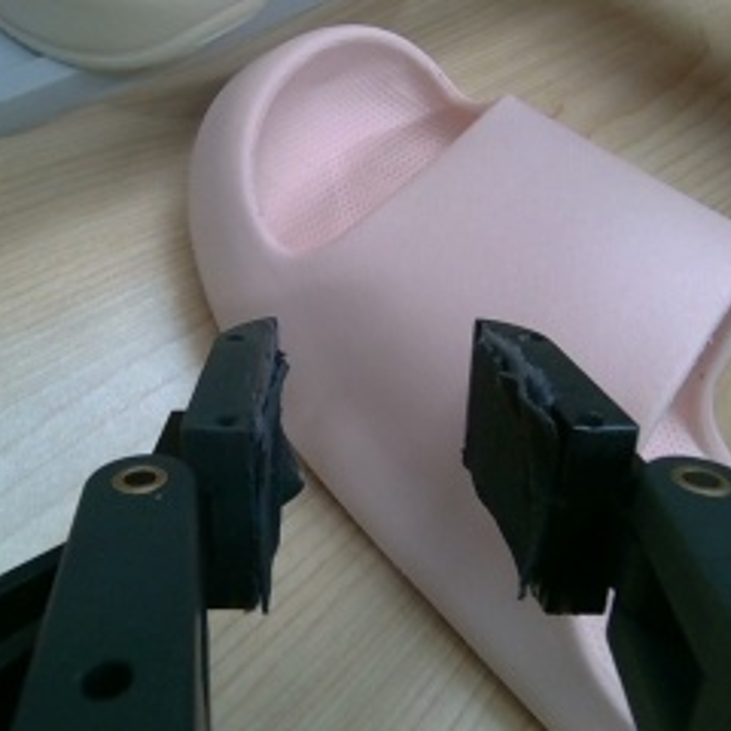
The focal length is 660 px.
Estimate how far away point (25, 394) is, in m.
0.157
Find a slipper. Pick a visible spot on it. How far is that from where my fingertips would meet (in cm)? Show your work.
Where the fingertips would meet: pixel (369, 377), depth ≈ 11.2 cm
Slipper: pixel (406, 211), depth ≈ 14.8 cm
Ahead = object depth − fingertip depth = 14.8 − 11.2 = 3.6 cm
Right of the fingertips ≈ 1.2 cm
Down from the fingertips ≈ -3.6 cm
Distance = √(ahead² + right² + down²) = √(3.6² + 1.2² + (-3.6)²) = 5.2 cm
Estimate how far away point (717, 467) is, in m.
0.073
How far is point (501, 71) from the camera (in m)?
0.267
